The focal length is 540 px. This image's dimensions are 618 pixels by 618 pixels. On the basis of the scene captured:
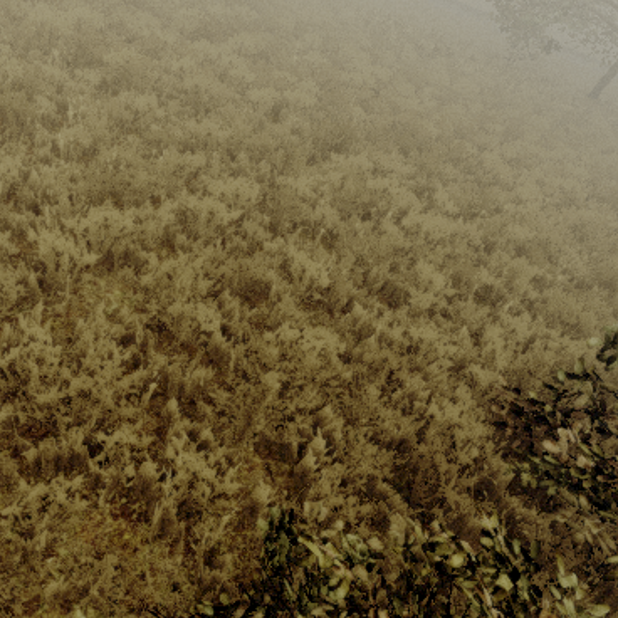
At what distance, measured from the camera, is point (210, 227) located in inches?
244

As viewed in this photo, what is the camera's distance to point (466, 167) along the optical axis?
11.2m

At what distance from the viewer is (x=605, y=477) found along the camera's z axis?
138 inches

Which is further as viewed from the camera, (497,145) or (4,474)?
(497,145)

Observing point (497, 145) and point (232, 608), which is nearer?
point (232, 608)

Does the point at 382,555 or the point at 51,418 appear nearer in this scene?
the point at 382,555

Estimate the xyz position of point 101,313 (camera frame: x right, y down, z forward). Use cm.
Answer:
(-181, 2, 466)

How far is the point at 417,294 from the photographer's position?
22.0ft

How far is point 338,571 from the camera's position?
242cm

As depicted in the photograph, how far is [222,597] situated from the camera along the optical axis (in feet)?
8.41

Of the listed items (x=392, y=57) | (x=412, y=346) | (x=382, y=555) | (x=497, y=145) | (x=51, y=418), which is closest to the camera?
(x=382, y=555)

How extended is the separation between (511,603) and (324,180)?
6.61 m

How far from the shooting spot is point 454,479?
14.1 ft

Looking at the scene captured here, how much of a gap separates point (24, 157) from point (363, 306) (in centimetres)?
427

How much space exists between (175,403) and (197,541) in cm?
102

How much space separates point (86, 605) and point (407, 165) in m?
8.63

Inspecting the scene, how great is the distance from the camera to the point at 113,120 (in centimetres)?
736

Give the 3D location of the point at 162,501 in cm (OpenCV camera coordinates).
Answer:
(-100, 128, 375)

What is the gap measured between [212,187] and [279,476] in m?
3.40

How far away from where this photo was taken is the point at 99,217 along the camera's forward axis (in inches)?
196

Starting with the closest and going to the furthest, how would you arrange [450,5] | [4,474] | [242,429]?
[4,474] → [242,429] → [450,5]

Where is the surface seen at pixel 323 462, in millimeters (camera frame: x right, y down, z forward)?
(112, 1221, 4494)

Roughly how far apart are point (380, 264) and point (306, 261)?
1415 millimetres
